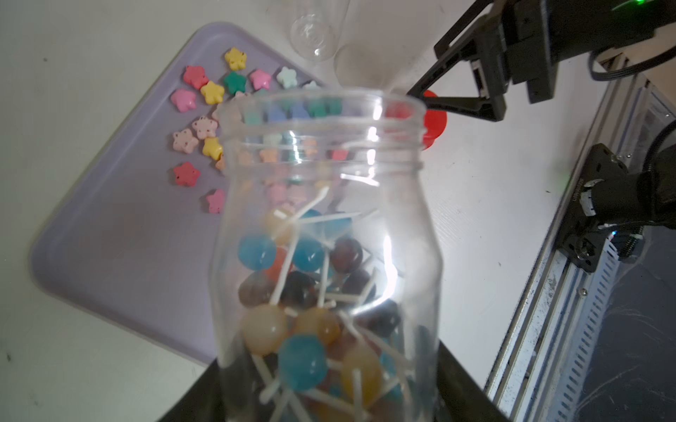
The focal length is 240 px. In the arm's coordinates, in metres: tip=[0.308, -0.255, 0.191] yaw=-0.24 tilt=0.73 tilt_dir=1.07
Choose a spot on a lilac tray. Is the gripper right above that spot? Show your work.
Lilac tray: at (120, 255)
Spot straight below the gripper: (302, 296)
Offset right in the image ≈ -0.173 m
Offset up in the image ≈ 0.040 m
Image right, in the arm's axes = (cos(yaw), sin(yaw)) = (cos(-0.24), sin(-0.24)) = (0.971, -0.238)
Image up, in the arm's axes = (-sin(yaw), cos(yaw)) = (0.238, 0.971)
Move = offset right × image right + offset up × image up = -0.173 × (0.971, -0.238) + 0.040 × (0.238, 0.971) = (-0.158, 0.080) m
Goal = tip + move = (0.308, -0.255) + (-0.158, 0.080) = (0.150, -0.175) m
Length of the move = √((-0.158)² + 0.080²) = 0.177 m
Lined up (within 0.02 m)? 0.177 ≥ 0.02, so no
